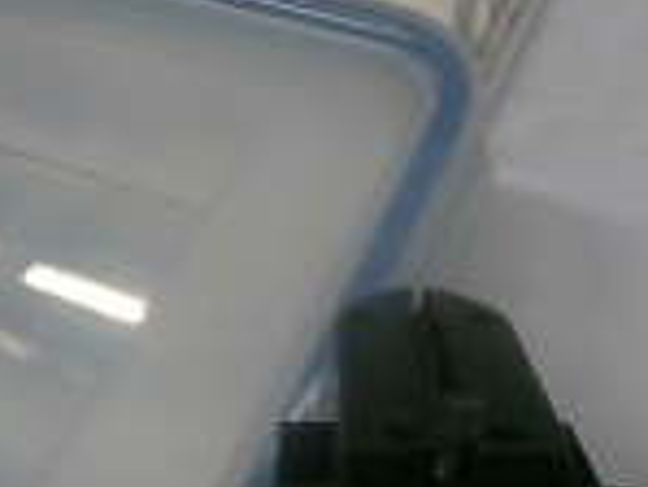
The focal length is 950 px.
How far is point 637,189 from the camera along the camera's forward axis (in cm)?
21.1

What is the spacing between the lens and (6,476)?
17.0 centimetres

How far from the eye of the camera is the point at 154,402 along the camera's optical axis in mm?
176

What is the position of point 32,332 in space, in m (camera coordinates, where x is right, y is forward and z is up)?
(-0.058, 0.186, -0.018)

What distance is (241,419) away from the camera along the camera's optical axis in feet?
0.564

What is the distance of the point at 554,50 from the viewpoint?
0.778 feet

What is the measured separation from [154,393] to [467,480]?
108mm

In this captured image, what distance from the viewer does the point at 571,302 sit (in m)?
0.195

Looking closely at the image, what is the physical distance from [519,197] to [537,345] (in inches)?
1.49

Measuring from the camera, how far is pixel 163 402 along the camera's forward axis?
0.577ft

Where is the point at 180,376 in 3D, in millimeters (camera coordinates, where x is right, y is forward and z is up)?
(-27, 178, -25)

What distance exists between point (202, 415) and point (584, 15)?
0.470 feet

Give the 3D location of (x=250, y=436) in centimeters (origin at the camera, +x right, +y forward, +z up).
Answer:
(-1.3, 17.0, -3.5)

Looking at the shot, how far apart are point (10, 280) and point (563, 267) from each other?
0.114 meters

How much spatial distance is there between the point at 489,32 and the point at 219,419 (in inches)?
4.54

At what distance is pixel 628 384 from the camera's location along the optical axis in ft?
0.598

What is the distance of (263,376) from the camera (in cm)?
17.6
